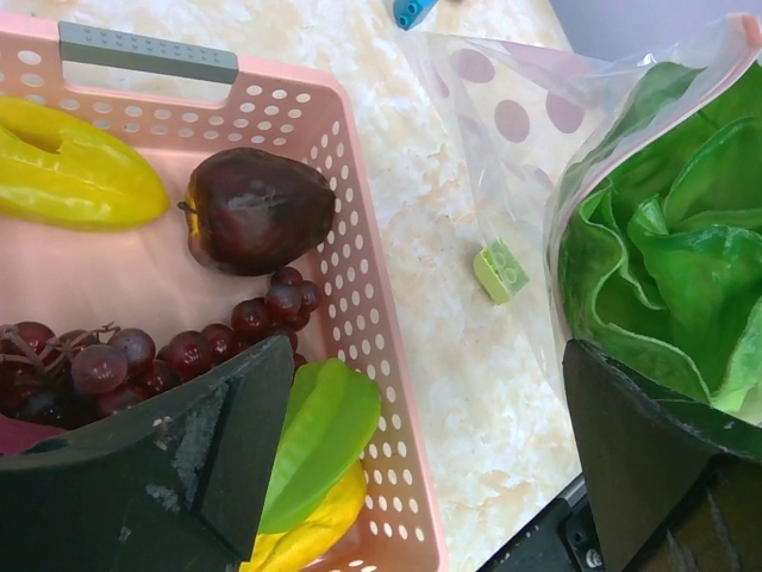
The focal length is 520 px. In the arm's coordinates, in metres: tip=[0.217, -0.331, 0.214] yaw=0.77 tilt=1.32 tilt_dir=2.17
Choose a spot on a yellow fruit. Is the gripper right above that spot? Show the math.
Yellow fruit: at (312, 539)
Where the gripper would land: (242, 427)
Offset right in the picture ≈ 0.032 m
Offset up in the picture ≈ -0.057 m
Picture right, in the arm's axes = (cos(yaw), sin(yaw)) = (cos(0.77), sin(0.77)) = (0.718, 0.696)
Picture up, in the arm's axes = (-sin(yaw), cos(yaw)) = (-0.696, 0.718)
Move = offset right × picture right + offset up × picture up = 0.032 × (0.718, 0.696) + (-0.057) × (-0.696, 0.718) = (0.063, -0.019) m
New position = tip + move = (0.217, -0.331) + (0.063, -0.019) = (0.280, -0.350) m
Distance to move = √(0.063² + (-0.019)²) = 0.066 m
Lined up (within 0.02 m)? 0.066 ≥ 0.02, so no
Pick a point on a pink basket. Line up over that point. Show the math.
Pink basket: at (4, 271)
Where the gripper would land: (242, 427)
Offset right in the picture ≈ -0.130 m
Offset up in the picture ≈ 0.067 m
Picture right, in the arm's axes = (cos(yaw), sin(yaw)) = (cos(0.77), sin(0.77)) = (0.718, 0.696)
Picture up, in the arm's axes = (-sin(yaw), cos(yaw)) = (-0.696, 0.718)
Move = offset right × picture right + offset up × picture up = -0.130 × (0.718, 0.696) + 0.067 × (-0.696, 0.718) = (-0.140, -0.042) m
New position = tip + move = (0.217, -0.331) + (-0.140, -0.042) = (0.077, -0.373) m
Distance to move = √((-0.140)² + (-0.042)²) = 0.146 m
Lined up before moving (within 0.02 m)? 0.146 ≥ 0.02, so no
